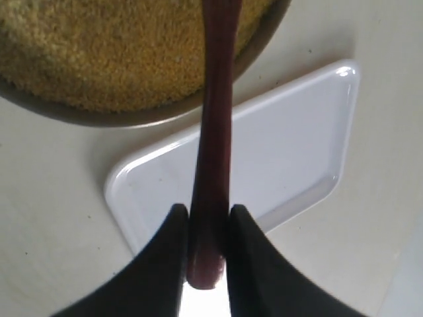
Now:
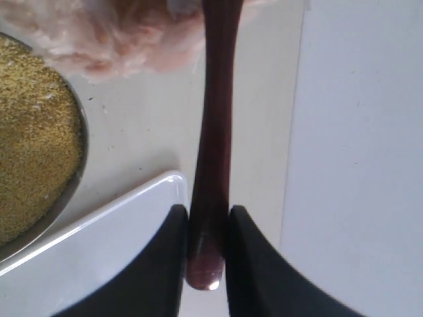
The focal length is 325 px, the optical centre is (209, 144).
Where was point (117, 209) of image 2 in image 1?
[277, 101]
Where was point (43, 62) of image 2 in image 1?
out of view
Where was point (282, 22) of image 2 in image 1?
out of view
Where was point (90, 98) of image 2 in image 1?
out of view
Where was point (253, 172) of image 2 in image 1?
out of view
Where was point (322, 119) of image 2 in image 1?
out of view
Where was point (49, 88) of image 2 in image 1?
out of view
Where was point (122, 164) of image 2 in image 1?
[292, 39]
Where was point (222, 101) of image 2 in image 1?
moved
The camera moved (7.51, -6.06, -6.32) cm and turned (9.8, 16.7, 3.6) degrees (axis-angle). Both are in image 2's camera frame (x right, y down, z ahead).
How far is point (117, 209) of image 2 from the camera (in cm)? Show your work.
Same point in image 1: (277, 101)
Lens distortion: small
With the camera's turn undone = (277, 101) rotated by (-9.8, -16.7, -3.6) degrees = (180, 156)
Shift in x = 180 - 117 = 63 px
Pixels from centre = 180 - 209 = -29 px
Depth = (focal length × move right - pixels from centre × move ahead) / shift = (325 × 7.51 - (-29) × (-6.32)) / 63 = (2440.75 - 183.28) / 63 = 2257.47 / 63 = 35.8 cm
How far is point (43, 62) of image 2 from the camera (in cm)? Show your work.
Same point in image 1: out of view, so can't triangulate
Estimated depth ≈ 19.5 cm
